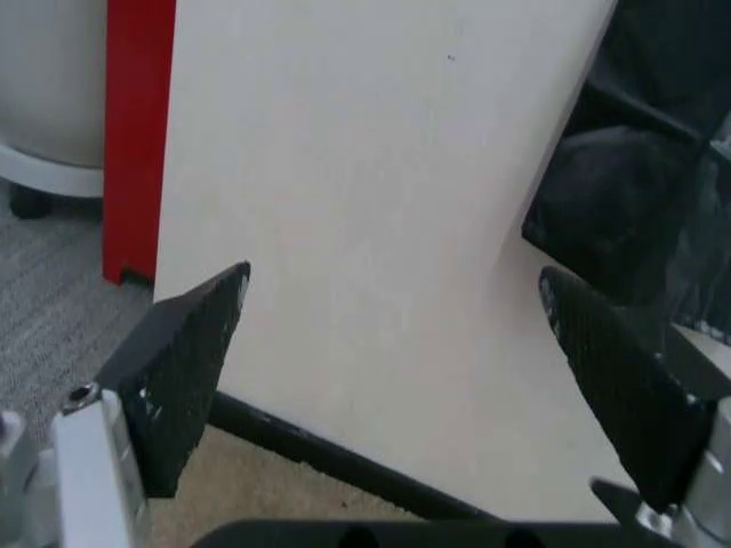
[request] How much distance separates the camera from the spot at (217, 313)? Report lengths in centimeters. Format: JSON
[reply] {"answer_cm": 10.5}
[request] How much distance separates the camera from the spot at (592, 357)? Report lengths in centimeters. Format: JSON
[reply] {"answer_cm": 9.7}
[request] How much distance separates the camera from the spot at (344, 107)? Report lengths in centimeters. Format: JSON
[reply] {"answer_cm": 39.4}
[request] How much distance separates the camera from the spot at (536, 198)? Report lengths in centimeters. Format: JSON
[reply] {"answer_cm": 38.2}
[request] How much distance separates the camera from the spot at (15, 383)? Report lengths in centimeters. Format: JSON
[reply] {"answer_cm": 51.0}
